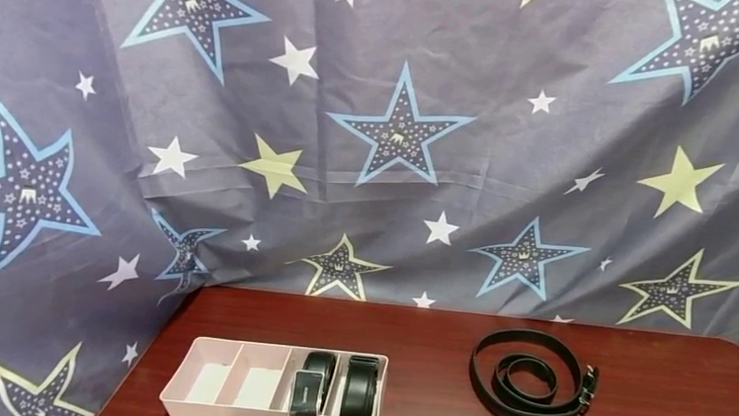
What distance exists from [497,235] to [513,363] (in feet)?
0.738

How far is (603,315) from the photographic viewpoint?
0.802 meters

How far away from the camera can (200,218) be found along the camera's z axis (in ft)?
2.701

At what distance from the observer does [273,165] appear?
2.453 ft

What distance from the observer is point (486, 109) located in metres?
0.662

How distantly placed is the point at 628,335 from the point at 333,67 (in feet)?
2.288

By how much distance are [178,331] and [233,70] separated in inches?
19.07

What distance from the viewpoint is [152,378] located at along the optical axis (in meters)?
0.741

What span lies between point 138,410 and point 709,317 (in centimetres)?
91.8

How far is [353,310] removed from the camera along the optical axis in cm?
88.2

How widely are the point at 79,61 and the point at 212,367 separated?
481 millimetres

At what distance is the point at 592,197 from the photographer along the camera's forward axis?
70.1 centimetres

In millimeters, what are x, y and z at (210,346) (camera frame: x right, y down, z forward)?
(-236, 229, 719)

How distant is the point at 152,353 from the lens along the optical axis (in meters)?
0.791

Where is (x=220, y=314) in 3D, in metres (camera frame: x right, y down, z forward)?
(-0.267, 0.215, 0.876)

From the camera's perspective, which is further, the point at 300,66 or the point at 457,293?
the point at 457,293

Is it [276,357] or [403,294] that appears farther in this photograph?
[403,294]

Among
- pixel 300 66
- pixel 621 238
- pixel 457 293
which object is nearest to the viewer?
pixel 300 66

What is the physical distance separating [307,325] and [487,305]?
0.327 metres

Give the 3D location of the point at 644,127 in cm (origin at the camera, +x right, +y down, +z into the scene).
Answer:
(34.5, -11.2, 59.6)

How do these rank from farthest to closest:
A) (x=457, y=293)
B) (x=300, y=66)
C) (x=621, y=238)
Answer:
(x=457, y=293) → (x=621, y=238) → (x=300, y=66)

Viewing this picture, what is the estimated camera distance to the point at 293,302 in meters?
0.894
